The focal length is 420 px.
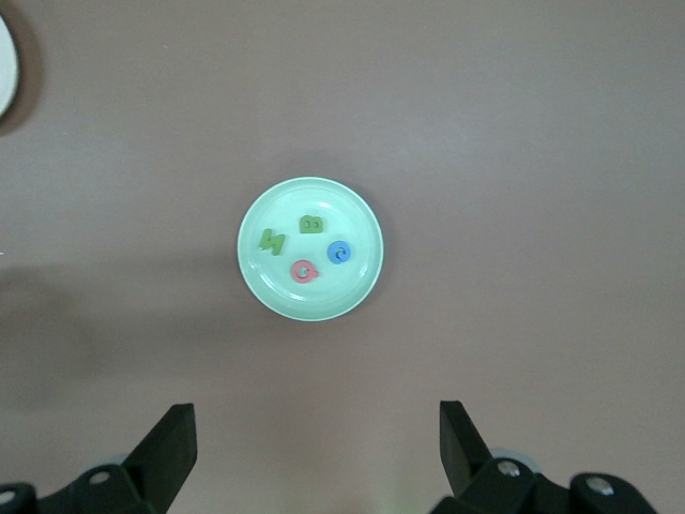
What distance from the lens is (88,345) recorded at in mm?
617

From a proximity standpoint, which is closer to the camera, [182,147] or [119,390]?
[182,147]

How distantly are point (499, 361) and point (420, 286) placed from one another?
0.166 metres

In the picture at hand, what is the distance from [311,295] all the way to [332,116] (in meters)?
0.249

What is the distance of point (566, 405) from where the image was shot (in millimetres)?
622

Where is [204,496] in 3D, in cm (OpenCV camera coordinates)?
(-22.3, 37.9, 65.5)

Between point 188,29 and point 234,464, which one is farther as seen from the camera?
point 234,464

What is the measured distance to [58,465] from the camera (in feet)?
2.129

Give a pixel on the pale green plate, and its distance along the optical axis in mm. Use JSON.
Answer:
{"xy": [258, 290], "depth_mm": 577}

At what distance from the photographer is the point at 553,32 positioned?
1.765 feet

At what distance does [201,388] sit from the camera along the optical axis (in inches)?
24.62

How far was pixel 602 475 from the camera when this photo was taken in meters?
0.099

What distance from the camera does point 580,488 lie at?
0.310 feet

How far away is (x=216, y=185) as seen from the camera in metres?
0.576

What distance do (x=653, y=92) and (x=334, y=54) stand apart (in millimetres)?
429

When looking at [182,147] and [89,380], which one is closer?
[182,147]

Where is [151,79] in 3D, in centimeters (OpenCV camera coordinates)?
(-26.1, -24.1, 55.4)

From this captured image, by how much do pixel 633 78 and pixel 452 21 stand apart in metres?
0.253
